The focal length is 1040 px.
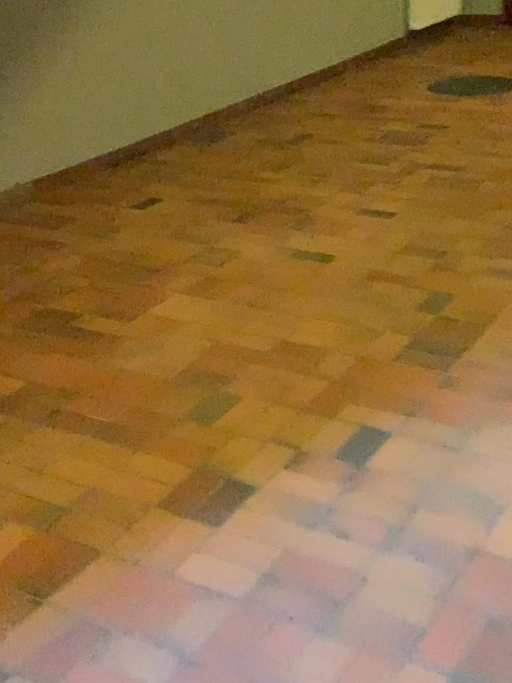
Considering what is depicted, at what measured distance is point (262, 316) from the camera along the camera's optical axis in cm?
383

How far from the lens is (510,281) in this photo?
394cm

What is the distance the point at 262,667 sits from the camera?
2204 mm

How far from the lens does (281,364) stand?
346 cm

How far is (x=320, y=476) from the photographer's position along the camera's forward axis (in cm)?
285

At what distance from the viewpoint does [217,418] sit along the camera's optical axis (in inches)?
125

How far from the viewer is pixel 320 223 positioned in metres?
4.69

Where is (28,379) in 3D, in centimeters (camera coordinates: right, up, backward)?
(-76, -12, -350)

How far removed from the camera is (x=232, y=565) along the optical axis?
8.28ft

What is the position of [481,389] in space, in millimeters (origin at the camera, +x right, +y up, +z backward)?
(700, -147, -3219)

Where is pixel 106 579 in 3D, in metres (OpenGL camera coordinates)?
(-0.35, -0.56, -2.50)

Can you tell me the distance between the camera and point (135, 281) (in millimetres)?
4228
